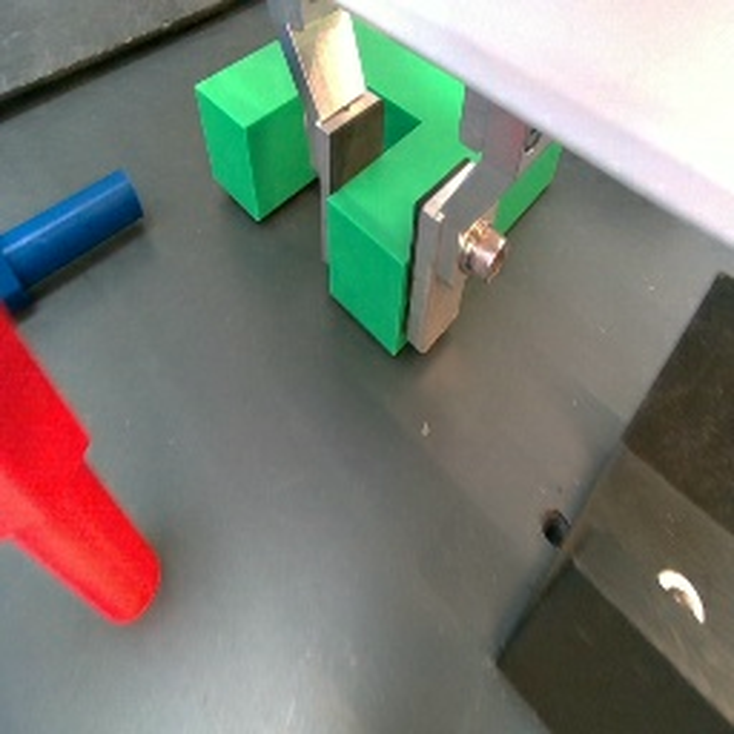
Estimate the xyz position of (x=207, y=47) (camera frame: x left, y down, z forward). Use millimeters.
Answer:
(85, -137, 251)

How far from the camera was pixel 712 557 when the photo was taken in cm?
10.7

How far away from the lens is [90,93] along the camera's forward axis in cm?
22.8

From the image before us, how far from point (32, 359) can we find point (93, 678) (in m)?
0.067

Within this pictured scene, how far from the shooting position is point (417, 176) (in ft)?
0.494

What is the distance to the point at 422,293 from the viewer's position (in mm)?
131

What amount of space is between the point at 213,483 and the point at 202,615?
27mm

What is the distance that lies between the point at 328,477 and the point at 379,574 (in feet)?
0.081

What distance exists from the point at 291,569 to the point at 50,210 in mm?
128

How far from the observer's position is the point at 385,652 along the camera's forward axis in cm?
10.4

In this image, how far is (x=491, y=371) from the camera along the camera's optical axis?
5.61 inches

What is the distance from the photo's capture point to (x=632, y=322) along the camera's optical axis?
152 millimetres

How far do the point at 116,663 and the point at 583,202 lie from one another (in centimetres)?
19.8

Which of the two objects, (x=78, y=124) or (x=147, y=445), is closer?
(x=147, y=445)

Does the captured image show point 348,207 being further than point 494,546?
Yes

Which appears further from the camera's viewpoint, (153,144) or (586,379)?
(153,144)

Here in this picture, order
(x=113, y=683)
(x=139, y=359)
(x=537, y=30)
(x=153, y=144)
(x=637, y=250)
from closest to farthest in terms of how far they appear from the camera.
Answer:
(x=537, y=30), (x=113, y=683), (x=139, y=359), (x=637, y=250), (x=153, y=144)

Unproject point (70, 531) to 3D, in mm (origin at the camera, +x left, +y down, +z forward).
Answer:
(51, 21, 79)

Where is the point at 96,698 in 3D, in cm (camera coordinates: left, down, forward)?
(5.9, 5.5, 10.0)

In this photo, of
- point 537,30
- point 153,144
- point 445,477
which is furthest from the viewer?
point 153,144

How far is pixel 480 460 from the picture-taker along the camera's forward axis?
5.02 inches

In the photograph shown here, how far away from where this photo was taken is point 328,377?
0.142 meters

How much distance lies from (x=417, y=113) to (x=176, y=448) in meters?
0.124
